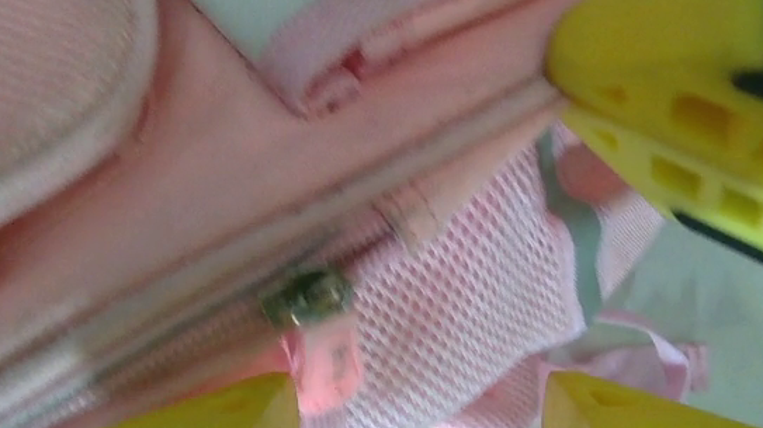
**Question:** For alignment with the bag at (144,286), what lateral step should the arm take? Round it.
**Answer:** left: 5 cm

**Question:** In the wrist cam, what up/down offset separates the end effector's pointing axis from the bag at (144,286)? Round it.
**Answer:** up: 2 cm

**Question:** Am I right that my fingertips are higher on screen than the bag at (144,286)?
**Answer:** no

